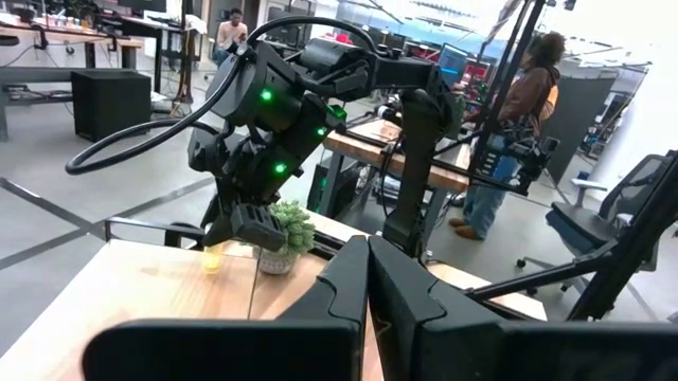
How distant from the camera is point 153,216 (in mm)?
2193

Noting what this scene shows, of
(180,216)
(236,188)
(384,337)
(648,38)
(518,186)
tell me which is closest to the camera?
(384,337)

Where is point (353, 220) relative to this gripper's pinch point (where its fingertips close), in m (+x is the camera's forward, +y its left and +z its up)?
(2.481, -0.082, -0.187)

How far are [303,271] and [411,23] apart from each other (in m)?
4.702

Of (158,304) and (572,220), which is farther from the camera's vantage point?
(572,220)

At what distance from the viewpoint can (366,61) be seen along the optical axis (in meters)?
0.355

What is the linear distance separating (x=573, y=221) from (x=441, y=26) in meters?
3.266

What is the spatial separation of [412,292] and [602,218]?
9.927ft

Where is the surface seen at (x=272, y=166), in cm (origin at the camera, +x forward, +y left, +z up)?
(34.7, 6.9, 2.7)

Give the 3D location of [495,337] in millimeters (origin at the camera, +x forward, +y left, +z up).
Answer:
(37, -17, -15)

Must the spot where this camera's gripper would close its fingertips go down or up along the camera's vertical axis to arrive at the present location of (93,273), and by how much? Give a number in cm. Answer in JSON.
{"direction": "down", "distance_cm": 7.5}

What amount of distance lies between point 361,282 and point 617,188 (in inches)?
118.66

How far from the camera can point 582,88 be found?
160.45 inches

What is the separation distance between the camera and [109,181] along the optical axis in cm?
243.4

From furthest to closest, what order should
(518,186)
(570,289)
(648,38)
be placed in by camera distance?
(648,38) > (570,289) > (518,186)

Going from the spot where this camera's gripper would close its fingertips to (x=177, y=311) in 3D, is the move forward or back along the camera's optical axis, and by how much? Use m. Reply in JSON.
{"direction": "forward", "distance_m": 0.271}

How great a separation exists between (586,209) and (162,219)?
9.965 ft

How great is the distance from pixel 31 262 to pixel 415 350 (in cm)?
219.2

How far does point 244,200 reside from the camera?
0.365 m

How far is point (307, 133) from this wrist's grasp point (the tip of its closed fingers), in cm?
23.8

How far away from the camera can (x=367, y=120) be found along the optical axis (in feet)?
7.261

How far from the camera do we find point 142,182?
2.523 metres

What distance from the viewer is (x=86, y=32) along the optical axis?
9.381 ft

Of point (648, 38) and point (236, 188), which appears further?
point (648, 38)

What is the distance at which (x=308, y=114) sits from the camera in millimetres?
323

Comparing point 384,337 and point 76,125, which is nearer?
point 384,337

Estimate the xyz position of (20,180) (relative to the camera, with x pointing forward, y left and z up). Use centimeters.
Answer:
(219.8, 207.5, 8.3)
